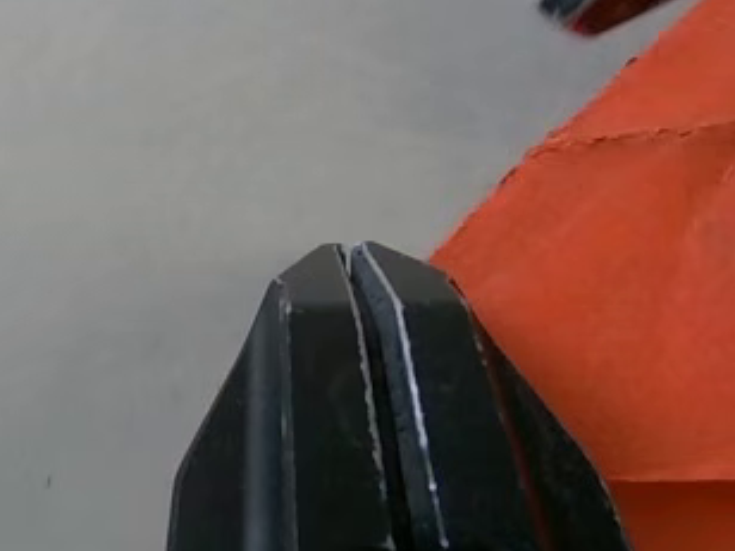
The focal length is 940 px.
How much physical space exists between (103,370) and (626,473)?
0.056 metres

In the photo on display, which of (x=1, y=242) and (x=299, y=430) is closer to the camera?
(x=299, y=430)

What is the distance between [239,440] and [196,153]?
58 mm

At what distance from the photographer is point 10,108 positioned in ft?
0.406

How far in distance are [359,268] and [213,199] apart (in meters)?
0.032

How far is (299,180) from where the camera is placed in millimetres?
113

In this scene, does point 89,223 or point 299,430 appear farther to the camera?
point 89,223

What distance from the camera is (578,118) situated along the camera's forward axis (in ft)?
0.357

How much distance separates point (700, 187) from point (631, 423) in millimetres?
26

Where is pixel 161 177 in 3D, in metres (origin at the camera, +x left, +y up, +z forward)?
(0.026, 0.012, 0.116)

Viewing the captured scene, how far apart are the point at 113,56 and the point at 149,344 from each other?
0.043 meters

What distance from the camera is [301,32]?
0.122 meters

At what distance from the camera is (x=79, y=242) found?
0.374 feet

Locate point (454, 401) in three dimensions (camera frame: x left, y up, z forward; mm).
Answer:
(-6, -9, 67)

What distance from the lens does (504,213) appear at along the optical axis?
0.105 metres

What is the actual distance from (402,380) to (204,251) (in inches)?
1.91

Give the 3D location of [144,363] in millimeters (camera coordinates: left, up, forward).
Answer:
(25, -10, 106)

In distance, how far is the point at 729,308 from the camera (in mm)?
93

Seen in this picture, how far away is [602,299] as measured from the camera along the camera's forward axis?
9.7cm

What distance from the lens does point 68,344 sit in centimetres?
10.8
